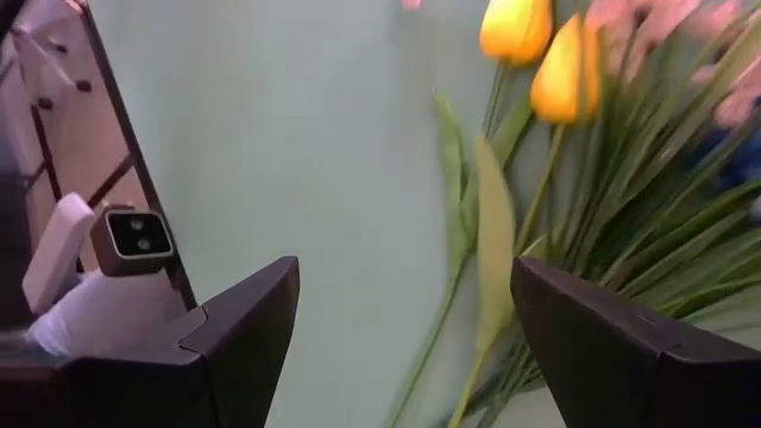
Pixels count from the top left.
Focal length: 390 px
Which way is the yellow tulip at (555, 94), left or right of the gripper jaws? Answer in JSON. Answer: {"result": "right"}
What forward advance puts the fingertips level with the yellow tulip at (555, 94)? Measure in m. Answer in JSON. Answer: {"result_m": 0.083}
